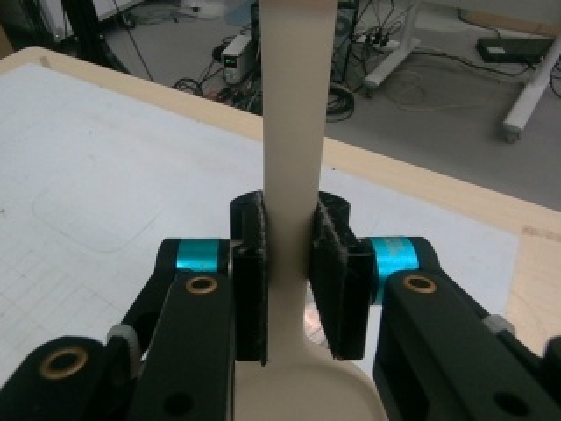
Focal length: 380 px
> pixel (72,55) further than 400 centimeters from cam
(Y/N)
N
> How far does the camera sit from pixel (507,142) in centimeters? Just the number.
150
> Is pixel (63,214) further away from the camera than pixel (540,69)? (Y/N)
N
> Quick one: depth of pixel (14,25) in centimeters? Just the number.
180
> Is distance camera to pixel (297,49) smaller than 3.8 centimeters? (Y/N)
N
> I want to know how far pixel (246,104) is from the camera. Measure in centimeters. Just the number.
168
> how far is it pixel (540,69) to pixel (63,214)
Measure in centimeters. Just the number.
186
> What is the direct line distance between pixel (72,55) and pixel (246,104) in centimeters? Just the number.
86
